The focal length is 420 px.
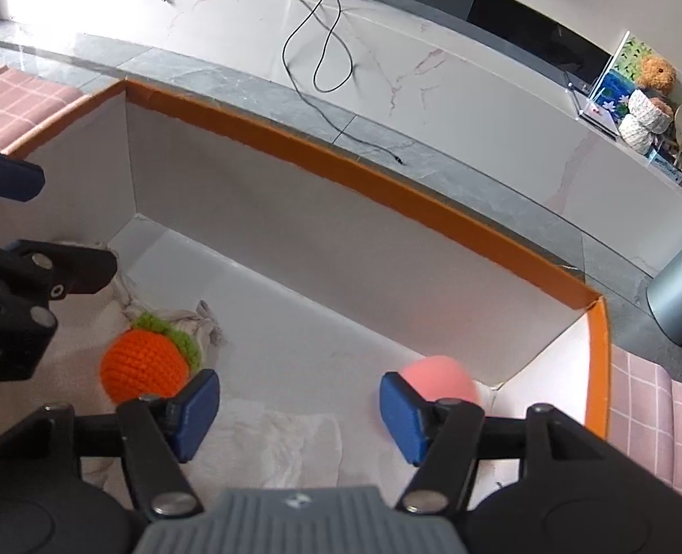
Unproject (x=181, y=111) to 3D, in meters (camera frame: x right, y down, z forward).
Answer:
(-0.085, -0.090, 0.207)

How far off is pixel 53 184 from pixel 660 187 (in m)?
1.377

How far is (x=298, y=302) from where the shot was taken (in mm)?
281

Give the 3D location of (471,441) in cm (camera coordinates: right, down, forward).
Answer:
(2.7, 3.3, 7.9)

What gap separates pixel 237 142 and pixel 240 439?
0.154 metres

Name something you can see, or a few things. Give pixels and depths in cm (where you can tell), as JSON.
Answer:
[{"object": "pink soft ball", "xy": [442, 376]}, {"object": "cream drawstring cloth bag", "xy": [205, 319], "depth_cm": 24.3}]

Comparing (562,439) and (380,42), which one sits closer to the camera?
(562,439)

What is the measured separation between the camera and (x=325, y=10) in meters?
1.018

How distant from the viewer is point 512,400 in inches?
9.58

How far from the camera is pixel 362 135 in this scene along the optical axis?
1.174 meters

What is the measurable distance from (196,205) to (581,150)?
1138mm

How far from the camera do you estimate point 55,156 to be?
18.2cm

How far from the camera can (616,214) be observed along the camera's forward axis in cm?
110.7

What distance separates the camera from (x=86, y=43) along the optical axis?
4.025 feet

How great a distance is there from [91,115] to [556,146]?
117.7 cm

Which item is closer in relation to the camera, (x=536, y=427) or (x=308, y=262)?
(x=536, y=427)

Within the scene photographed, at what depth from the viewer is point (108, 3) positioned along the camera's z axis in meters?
1.154

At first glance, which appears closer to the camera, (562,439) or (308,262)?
(562,439)
